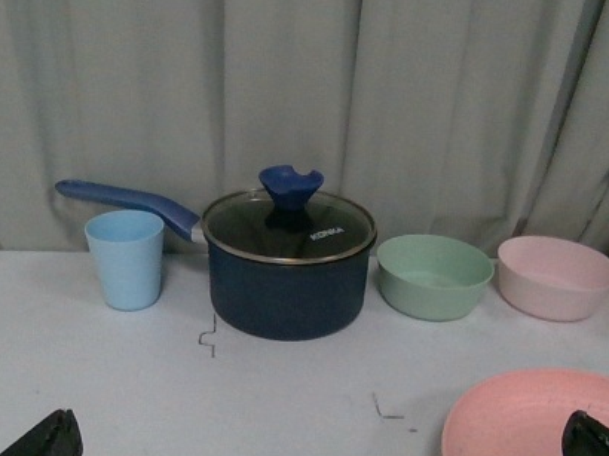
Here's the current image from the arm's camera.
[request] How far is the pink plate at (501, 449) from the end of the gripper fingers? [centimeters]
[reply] 38.5 cm.
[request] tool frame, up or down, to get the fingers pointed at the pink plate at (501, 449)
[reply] Down.
